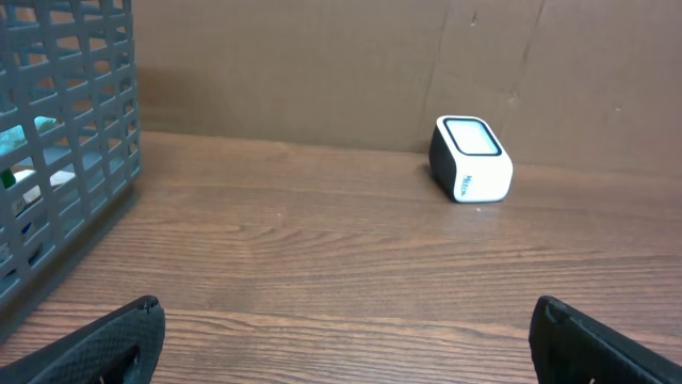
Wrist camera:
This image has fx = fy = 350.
Estimate depth: the brown cardboard wall at (x=319, y=64). Answer in m. Reply in plain English.
Answer: It's roughly 0.560 meters from the lens.
Estimate depth: pixel (x=378, y=49). Answer in m. Reply in plain English.
Answer: It's roughly 0.548 meters from the lens.
Estimate depth: pixel (x=357, y=97). Answer in m. Reply in plain English.
Answer: It's roughly 0.587 meters from the lens.
Estimate depth: pixel (x=283, y=303). Answer in m. Reply in plain English.
Answer: It's roughly 0.308 meters from the lens.
Estimate depth: pixel (x=483, y=56). Answer in m. Reply in plain English.
Answer: It's roughly 0.553 meters from the lens.
Estimate depth: pixel (x=344, y=188). Answer in m. Reply in plain English.
Answer: It's roughly 0.496 meters from the lens.
Compare the depth of pixel (x=223, y=19) and pixel (x=37, y=25); which is closer to the camera? Reply in plain English.
Answer: Pixel (x=37, y=25) is nearer the lens.
